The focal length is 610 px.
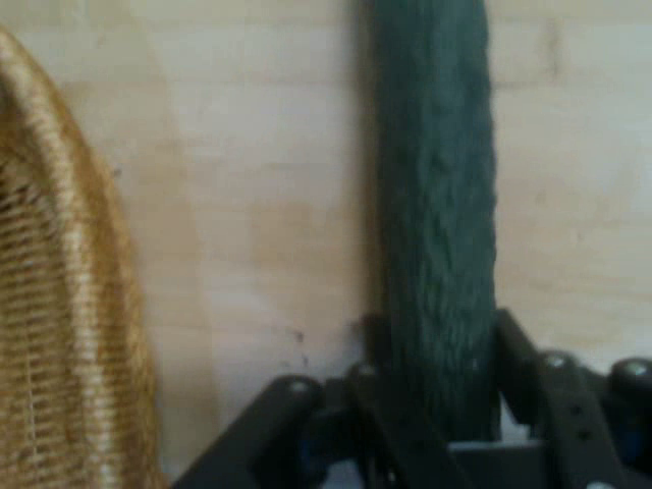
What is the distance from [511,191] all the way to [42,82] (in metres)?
0.149

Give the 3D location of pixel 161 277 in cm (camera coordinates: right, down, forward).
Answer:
(-6.0, 1.2, 22.5)

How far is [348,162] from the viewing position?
0.722ft

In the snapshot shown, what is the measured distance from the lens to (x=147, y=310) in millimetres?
224

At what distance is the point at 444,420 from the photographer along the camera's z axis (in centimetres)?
15.4

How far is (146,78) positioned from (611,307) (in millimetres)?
186

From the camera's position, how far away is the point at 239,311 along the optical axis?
21.9 cm

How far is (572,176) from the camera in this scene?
0.686 feet

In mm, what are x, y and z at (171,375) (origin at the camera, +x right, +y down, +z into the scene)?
(-55, 47, 219)

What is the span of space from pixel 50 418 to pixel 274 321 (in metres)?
0.085

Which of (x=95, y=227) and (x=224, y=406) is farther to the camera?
(x=224, y=406)

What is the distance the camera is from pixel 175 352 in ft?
0.721

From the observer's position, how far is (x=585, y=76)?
21.4 cm

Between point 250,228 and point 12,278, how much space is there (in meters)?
0.088

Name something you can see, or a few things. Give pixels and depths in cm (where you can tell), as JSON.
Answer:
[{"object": "wicker basket", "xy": [51, 305], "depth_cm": 22.3}, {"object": "wooden cutting board", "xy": [265, 204], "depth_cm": 22.4}, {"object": "long dark green cucumber", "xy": [432, 204]}]

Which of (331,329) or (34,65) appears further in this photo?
(331,329)

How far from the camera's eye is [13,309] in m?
0.225

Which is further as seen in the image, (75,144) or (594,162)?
(594,162)
